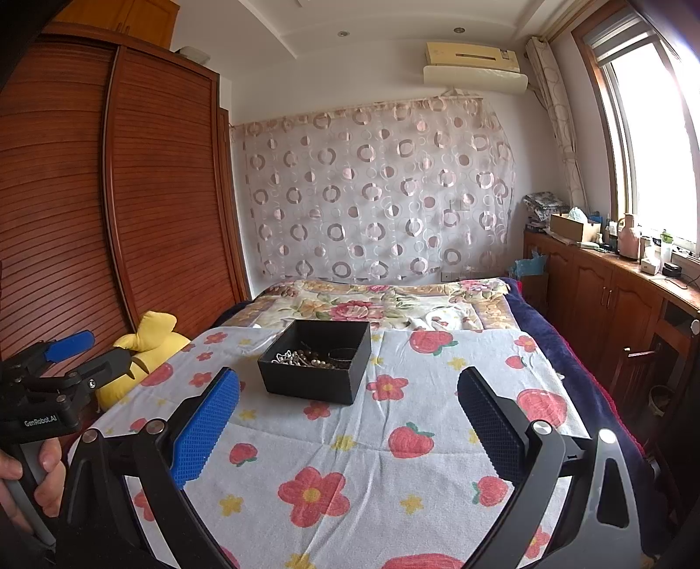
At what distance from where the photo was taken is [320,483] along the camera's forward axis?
21.4 centimetres

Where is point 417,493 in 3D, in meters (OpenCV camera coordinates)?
(0.062, 0.180, 0.191)

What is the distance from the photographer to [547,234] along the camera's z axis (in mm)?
1564

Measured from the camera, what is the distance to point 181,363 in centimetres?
44.0

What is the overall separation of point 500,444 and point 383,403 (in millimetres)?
266

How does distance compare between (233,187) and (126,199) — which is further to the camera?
(233,187)

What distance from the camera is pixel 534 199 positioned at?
66.51 inches

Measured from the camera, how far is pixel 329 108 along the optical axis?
184.8cm

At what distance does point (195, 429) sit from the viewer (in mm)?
71

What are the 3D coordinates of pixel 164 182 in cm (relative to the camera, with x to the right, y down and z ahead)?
(-78.4, -47.7, 87.3)

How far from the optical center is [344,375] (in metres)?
0.305

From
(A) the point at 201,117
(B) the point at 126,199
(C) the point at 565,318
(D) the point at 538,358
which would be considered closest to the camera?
(D) the point at 538,358

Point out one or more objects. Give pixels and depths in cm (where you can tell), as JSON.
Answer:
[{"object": "curtain", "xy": [376, 192], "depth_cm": 202.7}, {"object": "quilt", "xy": [350, 460], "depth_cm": 24.0}, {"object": "jewelry", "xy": [306, 359]}]

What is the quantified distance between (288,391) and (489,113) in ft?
7.814

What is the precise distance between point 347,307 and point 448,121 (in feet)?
5.550

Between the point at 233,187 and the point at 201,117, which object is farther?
the point at 233,187

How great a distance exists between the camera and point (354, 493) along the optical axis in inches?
7.90

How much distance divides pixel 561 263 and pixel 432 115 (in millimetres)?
1460
